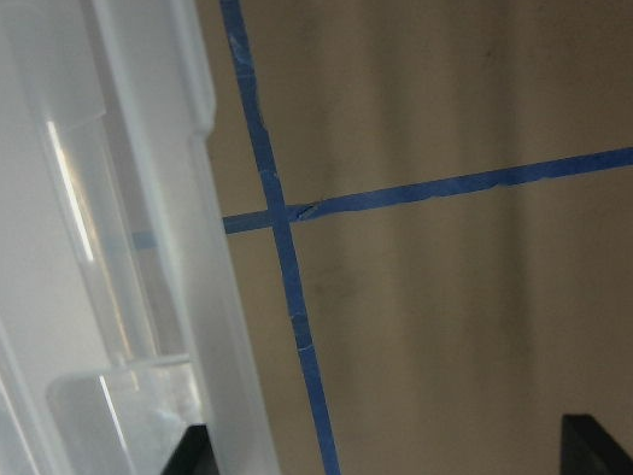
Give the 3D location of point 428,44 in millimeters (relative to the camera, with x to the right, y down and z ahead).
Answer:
(57, -98, 281)

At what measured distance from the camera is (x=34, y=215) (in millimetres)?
315

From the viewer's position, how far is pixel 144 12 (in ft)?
0.907

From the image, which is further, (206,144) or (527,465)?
(527,465)

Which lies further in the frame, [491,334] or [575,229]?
[491,334]

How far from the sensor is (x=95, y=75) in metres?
0.292

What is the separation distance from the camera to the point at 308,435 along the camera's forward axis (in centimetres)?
36.2

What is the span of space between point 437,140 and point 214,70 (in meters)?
0.122

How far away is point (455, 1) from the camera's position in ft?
0.900

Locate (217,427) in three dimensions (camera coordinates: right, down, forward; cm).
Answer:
(-2.6, 4.9, 14.8)

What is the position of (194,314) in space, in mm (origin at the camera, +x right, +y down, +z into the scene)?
(-35, 22, 167)

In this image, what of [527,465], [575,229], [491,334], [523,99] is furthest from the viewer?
[527,465]

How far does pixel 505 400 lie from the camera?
1.147 ft

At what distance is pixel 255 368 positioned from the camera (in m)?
0.342

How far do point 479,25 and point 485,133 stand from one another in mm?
55

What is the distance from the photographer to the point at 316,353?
1.124ft

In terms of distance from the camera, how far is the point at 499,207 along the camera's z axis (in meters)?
0.308

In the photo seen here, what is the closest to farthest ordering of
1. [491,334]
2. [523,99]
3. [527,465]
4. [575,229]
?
[523,99], [575,229], [491,334], [527,465]

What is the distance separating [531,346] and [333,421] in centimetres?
13.2

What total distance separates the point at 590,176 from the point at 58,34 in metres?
0.288

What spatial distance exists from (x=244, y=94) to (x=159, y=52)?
4.5 centimetres

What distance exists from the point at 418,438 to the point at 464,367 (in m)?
0.059

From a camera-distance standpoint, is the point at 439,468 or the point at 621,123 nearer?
the point at 621,123
